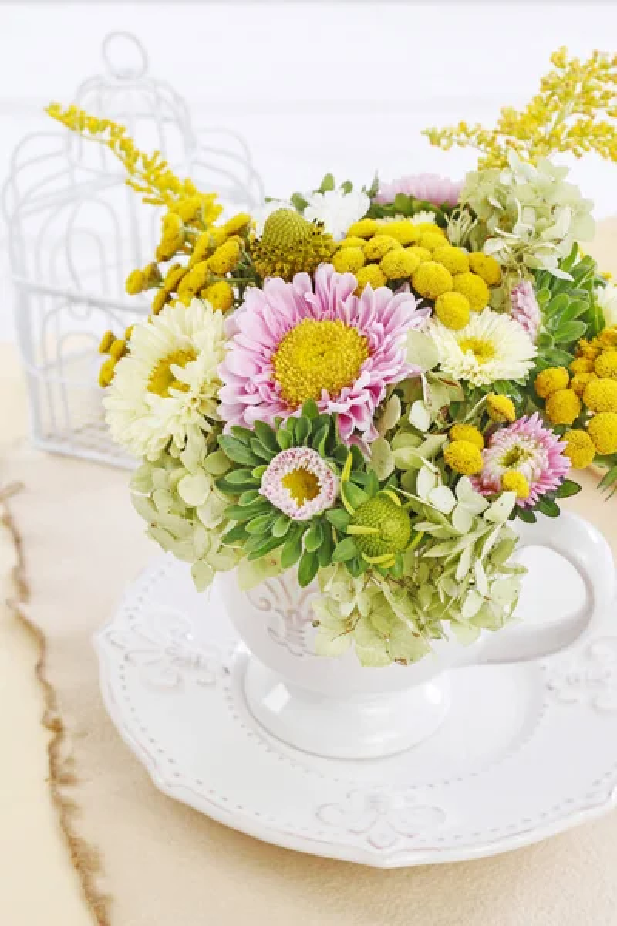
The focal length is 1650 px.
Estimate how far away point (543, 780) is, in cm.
54.8
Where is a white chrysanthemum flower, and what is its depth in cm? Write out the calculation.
Pixel: (168, 380)
Opposite edges: (134, 456), (204, 303)
Size in the image = sqrt((204 - 134)**2 + (456 - 303)**2) = 168 px
Physical size ~ 5.2 cm
Distance = focal length * physical size / size in the image = 1650 * 5.2 / 168 = 51.1 cm
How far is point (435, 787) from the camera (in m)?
0.553
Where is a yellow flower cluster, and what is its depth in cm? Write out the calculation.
Pixel: (418, 266)
Opposite edges: (344, 238), (489, 292)
Size in the image = sqrt((489 - 344)**2 + (292 - 238)**2) = 155 px
Physical size ~ 4.8 cm
Distance = focal length * physical size / size in the image = 1650 * 4.8 / 155 = 51.1 cm
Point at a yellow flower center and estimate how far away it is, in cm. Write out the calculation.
Pixel: (318, 360)
Opposite edges: (278, 381), (363, 335)
Size in the image = sqrt((363 - 278)**2 + (381 - 335)**2) = 97 px
Physical size ~ 2.9 cm
Distance = focal length * physical size / size in the image = 1650 * 2.9 / 97 = 49.3 cm
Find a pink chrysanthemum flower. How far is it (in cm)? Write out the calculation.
Pixel: (316, 351)
Opposite edges: (221, 375), (423, 323)
Size in the image = sqrt((423 - 221)**2 + (375 - 323)**2) = 209 px
Physical size ~ 6.2 cm
Distance = focal length * physical size / size in the image = 1650 * 6.2 / 209 = 48.9 cm
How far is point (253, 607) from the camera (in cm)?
55.7
